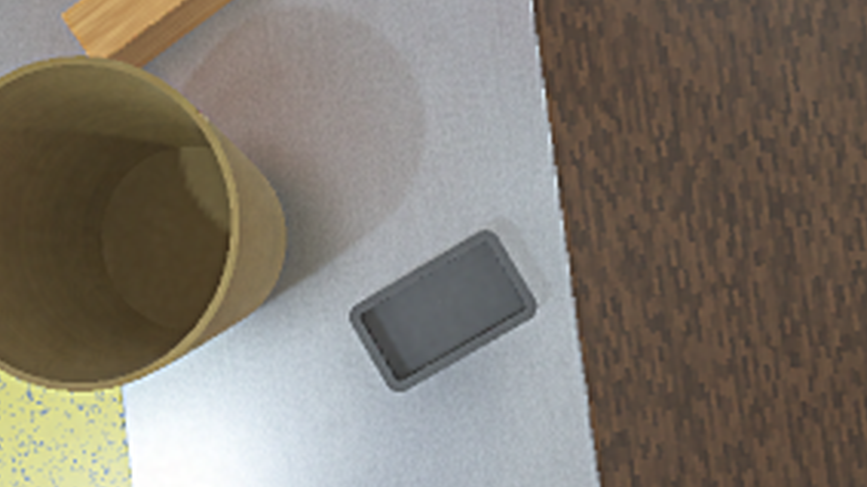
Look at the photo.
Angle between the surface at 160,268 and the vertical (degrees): 90
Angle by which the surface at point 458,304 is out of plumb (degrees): 90
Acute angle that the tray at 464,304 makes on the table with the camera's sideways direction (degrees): 31
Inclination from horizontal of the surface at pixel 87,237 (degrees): 82
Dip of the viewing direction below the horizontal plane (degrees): 87
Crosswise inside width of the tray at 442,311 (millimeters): 42
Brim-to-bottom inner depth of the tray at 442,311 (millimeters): 10
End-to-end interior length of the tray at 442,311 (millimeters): 80
